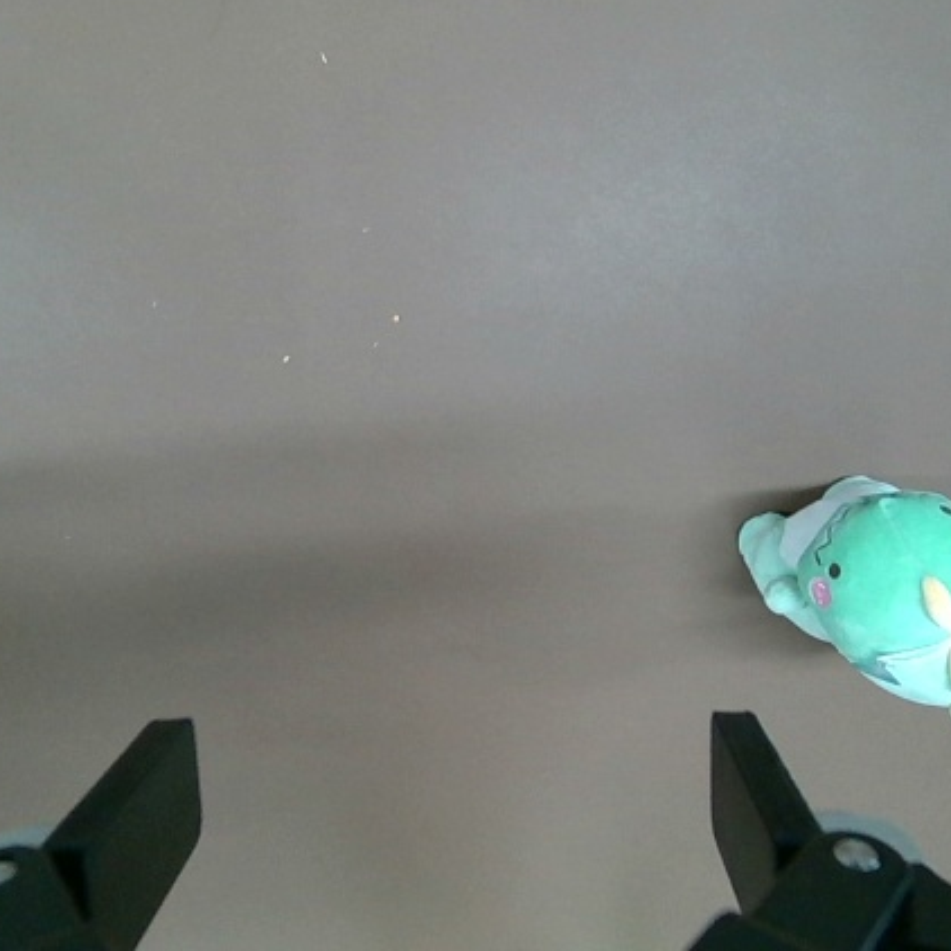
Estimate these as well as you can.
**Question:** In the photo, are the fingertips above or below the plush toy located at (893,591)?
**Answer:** below

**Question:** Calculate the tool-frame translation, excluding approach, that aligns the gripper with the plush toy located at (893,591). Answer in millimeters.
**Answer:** right 205 millimetres, down 61 millimetres

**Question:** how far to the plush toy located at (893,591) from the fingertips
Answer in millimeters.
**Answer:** 341 millimetres

